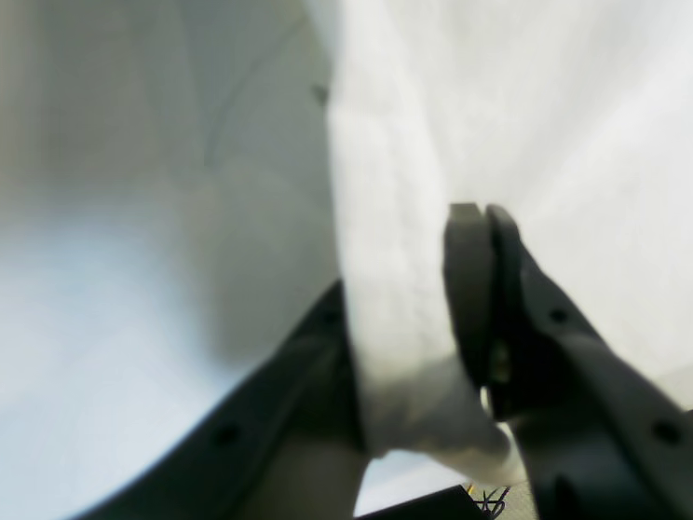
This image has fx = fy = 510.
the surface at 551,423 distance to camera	79 mm
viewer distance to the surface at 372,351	93 mm
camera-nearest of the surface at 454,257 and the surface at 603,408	The surface at 603,408
